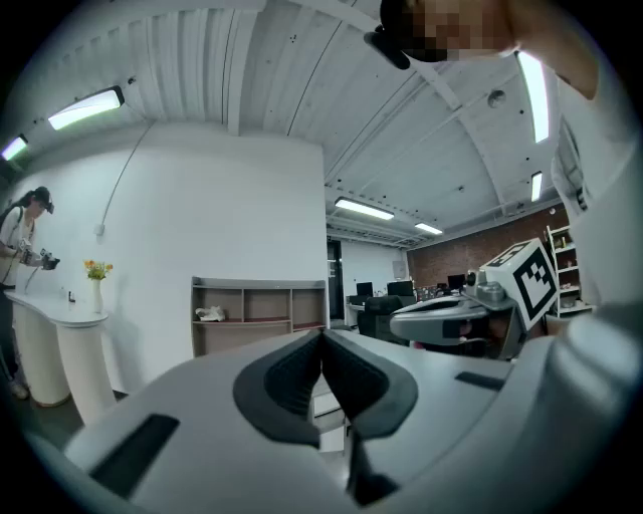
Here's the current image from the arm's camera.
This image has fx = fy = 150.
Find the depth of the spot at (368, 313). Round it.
138 centimetres or so.

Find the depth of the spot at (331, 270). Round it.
451 centimetres or so.

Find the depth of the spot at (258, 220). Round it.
113 centimetres or so.

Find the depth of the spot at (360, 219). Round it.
353 centimetres or so.

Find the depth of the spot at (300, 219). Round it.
129 centimetres or so.

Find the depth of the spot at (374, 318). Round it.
135 centimetres or so.

